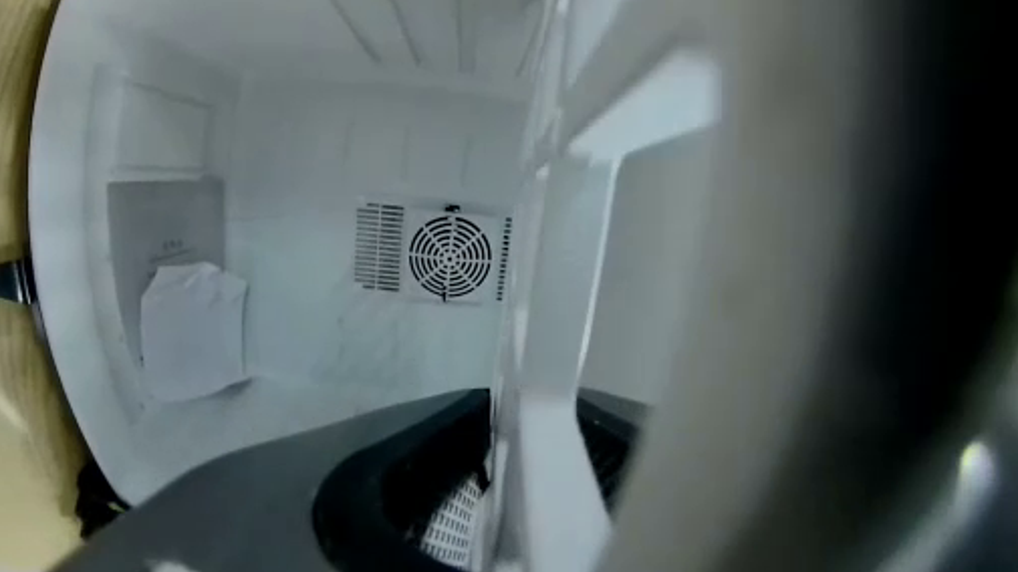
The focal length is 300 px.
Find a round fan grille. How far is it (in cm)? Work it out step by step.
Position in the image: (452, 254)
Edge pixels: (417, 230), (485, 283)
Apparent span = √((485 − 417)² + (283 − 230)²) = 86 px
Real span ≈ 7.5 cm
Depth = focal length × real span / apparent span = 300 × 7.5 / 86 = 26.2 cm
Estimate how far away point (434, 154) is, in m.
0.243
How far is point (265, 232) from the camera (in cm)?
22.4
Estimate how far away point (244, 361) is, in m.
0.226
